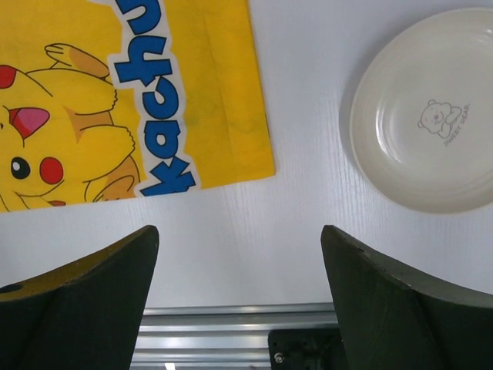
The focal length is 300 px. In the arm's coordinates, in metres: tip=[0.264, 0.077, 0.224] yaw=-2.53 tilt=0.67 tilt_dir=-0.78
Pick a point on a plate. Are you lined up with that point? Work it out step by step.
Plate: at (421, 126)
Spot straight below the gripper: (265, 166)
Offset right in the picture ≈ 0.166 m
Offset up in the picture ≈ 0.049 m
Picture right, in the arm's axes = (cos(yaw), sin(yaw)) = (cos(-2.53), sin(-2.53)) = (-0.819, -0.574)
Picture up, in the arm's axes = (-sin(yaw), cos(yaw)) = (0.574, -0.819)
Move = offset right * picture right + offset up * picture up = 0.166 * (-0.819, -0.574) + 0.049 * (0.574, -0.819) = (-0.108, -0.135) m
New position = tip + move = (0.264, 0.077) + (-0.108, -0.135) = (0.156, -0.058) m
Length of the move = sqrt((-0.108)^2 + (-0.135)^2) = 0.173 m
Lined up (within 0.02 m)? 0.173 >= 0.02, so no
